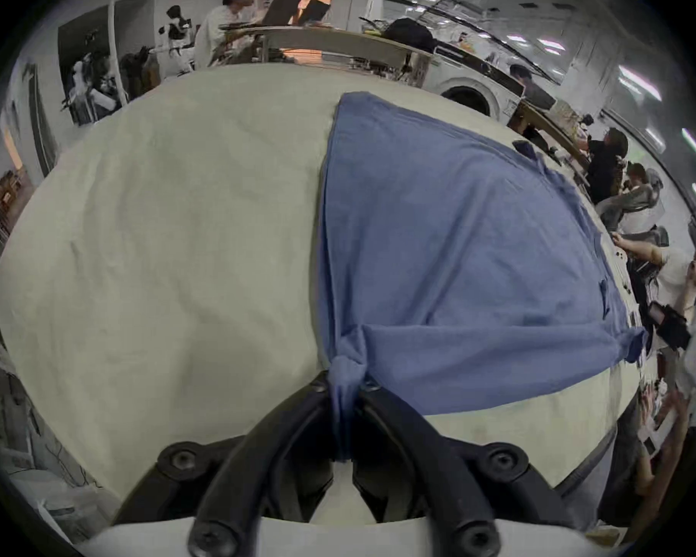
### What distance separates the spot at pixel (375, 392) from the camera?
Roughly 94 mm.

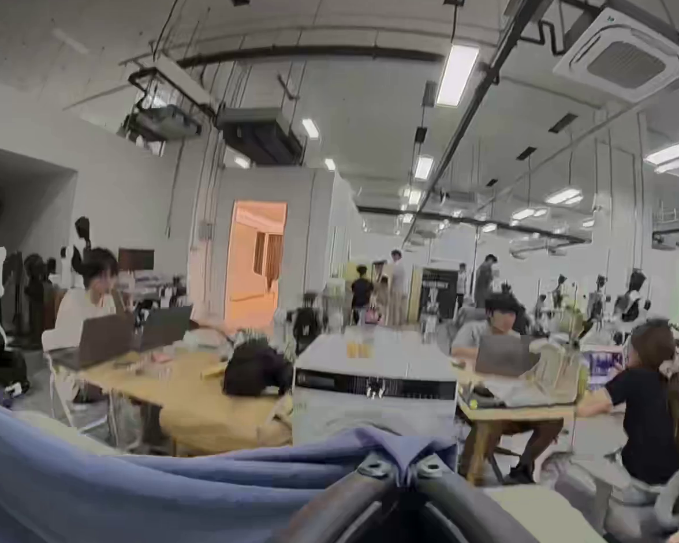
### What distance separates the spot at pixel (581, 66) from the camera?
Roughly 1986 mm.

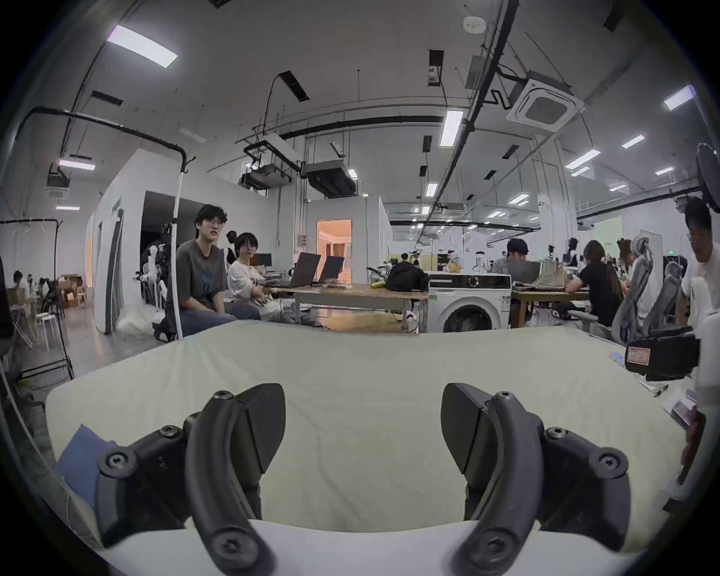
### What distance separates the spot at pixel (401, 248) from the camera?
Roughly 7698 mm.

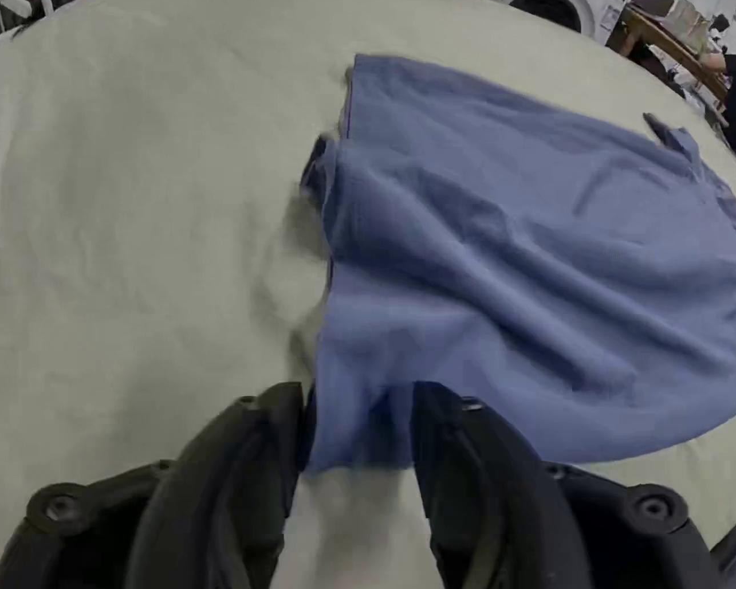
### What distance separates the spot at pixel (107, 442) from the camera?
Roughly 107 mm.

